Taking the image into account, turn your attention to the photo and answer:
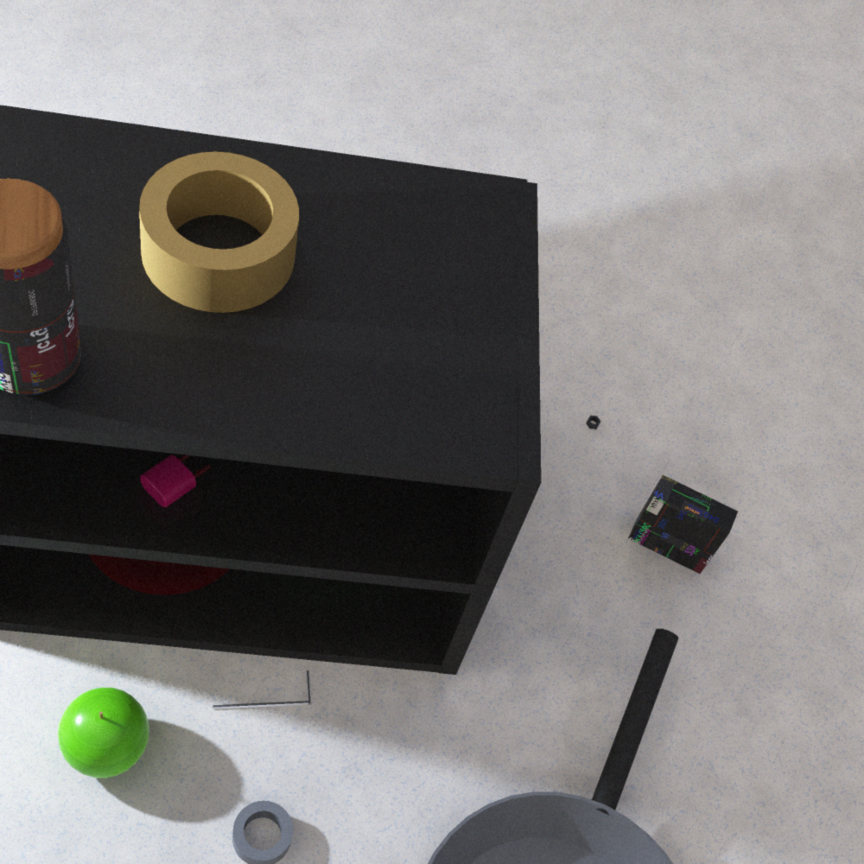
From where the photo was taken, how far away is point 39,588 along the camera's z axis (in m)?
1.152

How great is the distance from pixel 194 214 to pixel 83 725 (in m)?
0.417

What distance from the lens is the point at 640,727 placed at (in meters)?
1.126

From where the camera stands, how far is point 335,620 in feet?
3.871

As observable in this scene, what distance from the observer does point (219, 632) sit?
1.156 m

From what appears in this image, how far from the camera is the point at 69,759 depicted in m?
1.049

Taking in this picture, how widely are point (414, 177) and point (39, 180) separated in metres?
0.291

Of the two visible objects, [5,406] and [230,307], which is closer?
[5,406]

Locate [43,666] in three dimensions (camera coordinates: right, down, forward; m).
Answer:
(-0.339, 0.205, 1.131)

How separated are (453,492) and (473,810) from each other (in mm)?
281

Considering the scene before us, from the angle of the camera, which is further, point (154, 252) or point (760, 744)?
point (760, 744)

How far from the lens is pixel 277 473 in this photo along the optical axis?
3.495ft

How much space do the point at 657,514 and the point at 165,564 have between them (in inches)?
18.35

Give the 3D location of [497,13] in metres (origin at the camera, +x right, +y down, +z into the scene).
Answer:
(0.086, -0.553, 1.711)

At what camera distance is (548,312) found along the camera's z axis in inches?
56.80

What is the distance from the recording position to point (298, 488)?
1060 mm

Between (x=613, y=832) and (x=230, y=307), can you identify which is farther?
(x=613, y=832)
